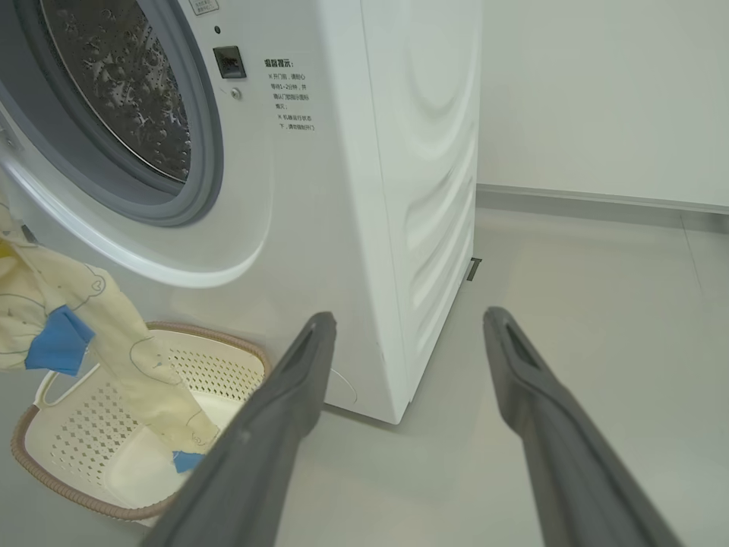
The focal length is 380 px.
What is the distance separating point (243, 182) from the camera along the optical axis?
37.0 centimetres

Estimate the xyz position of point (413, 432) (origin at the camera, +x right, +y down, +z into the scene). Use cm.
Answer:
(7.2, 22.9, 53.3)

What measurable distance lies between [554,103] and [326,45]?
677mm

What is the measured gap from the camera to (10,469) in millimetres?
598

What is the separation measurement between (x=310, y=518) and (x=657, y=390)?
20.81 inches

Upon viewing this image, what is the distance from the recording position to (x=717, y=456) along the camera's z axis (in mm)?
426

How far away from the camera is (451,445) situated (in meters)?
0.508

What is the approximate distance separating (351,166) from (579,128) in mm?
682

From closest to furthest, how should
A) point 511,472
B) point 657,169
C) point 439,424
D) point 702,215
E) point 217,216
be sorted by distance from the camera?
1. point 217,216
2. point 511,472
3. point 439,424
4. point 657,169
5. point 702,215

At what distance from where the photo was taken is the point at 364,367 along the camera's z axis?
452 mm

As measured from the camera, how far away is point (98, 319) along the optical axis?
391mm

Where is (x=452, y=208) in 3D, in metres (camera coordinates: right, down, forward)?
(0.138, -0.101, 0.568)

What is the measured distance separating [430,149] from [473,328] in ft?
1.182

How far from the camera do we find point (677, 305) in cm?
62.2

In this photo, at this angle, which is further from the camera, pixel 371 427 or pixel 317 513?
pixel 371 427

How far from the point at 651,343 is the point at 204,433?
690mm

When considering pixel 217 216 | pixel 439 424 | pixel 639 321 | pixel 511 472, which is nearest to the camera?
pixel 217 216

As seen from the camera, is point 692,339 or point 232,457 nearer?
point 232,457

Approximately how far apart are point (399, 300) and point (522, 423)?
1.173ft

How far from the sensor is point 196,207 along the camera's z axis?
42.3 centimetres

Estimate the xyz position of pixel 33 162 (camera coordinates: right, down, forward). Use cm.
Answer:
(-42.4, -14.3, 51.4)

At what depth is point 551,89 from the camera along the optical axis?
0.713 m

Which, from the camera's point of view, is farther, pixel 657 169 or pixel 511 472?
pixel 657 169
